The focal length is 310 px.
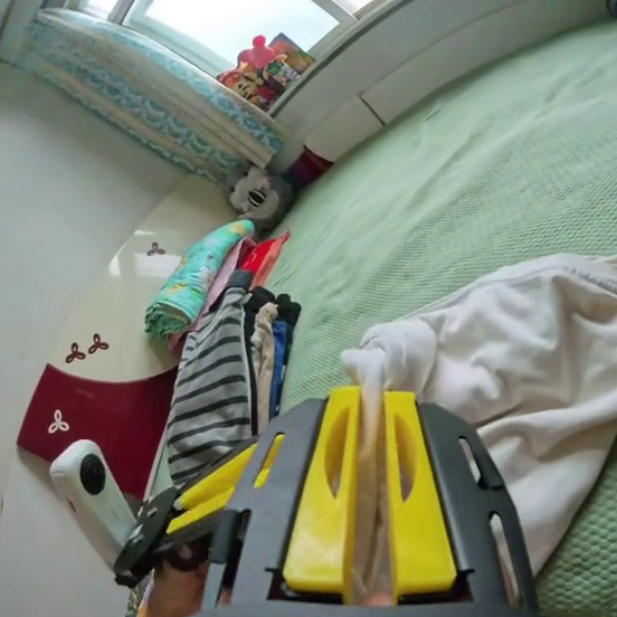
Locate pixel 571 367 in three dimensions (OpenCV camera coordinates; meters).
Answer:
(0.185, 0.030, 0.168)

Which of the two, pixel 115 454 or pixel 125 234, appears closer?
pixel 115 454

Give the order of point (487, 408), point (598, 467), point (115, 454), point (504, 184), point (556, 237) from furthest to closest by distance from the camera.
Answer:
point (115, 454) → point (504, 184) → point (556, 237) → point (487, 408) → point (598, 467)

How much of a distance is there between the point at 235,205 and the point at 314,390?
1.507 m

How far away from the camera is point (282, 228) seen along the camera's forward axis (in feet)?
5.208

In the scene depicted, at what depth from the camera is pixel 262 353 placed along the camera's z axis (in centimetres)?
59.2

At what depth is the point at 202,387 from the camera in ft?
1.845

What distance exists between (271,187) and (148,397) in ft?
3.803

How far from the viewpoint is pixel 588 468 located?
0.126 meters

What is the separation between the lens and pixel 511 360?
0.662 ft

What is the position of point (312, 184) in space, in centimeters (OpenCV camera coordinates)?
(0.0, -66.4, 167.9)

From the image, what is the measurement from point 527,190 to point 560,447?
0.352 meters

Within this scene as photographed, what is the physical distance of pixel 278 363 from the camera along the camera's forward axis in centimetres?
58.9

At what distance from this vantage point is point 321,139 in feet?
5.164

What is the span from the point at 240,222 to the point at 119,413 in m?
0.894

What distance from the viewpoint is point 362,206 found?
829 millimetres

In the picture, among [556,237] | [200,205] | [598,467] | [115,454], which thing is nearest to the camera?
[598,467]

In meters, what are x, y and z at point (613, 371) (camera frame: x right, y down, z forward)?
(0.198, 0.027, 0.138)

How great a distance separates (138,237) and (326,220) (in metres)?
1.026

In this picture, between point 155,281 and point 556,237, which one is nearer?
point 556,237

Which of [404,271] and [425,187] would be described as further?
[425,187]

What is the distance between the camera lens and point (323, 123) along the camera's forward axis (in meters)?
1.513

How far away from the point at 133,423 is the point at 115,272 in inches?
26.80
